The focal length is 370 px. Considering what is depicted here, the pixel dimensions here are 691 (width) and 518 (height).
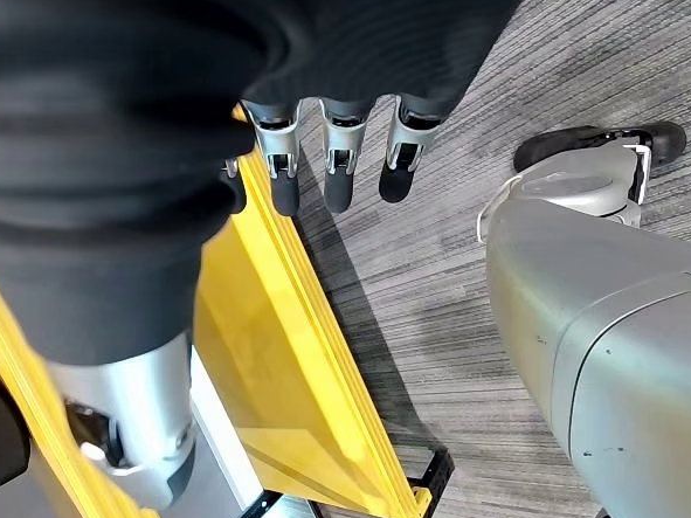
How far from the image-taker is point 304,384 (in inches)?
26.66

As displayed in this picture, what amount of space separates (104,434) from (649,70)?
2.057 feet

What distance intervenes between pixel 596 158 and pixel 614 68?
28.3 centimetres

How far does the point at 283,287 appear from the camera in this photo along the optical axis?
2.055 feet

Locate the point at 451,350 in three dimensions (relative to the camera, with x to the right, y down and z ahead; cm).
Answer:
(20.2, 17.5, 71.3)

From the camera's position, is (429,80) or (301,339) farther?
(301,339)

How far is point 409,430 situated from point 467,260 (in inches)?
16.96

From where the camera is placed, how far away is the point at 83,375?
60 millimetres

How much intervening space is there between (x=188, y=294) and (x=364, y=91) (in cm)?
5.0

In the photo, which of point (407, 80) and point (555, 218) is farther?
point (555, 218)

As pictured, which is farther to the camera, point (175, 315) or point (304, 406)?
point (304, 406)

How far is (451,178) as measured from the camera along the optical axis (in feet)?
2.04

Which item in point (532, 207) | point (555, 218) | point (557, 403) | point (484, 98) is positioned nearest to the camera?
point (557, 403)

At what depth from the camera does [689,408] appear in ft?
0.31

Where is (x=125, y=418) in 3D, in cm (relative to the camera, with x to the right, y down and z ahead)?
(-4.3, 3.1, 6.9)

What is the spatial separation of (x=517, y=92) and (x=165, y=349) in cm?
60.3

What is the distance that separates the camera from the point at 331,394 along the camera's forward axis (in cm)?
64.3

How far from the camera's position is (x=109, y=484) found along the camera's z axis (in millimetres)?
336

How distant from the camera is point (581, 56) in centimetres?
49.4

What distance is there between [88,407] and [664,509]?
14.5cm

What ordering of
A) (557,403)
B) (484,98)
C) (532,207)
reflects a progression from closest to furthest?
(557,403) < (532,207) < (484,98)

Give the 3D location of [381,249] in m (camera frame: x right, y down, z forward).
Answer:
(0.071, -0.018, 0.734)

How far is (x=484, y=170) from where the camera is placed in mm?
591
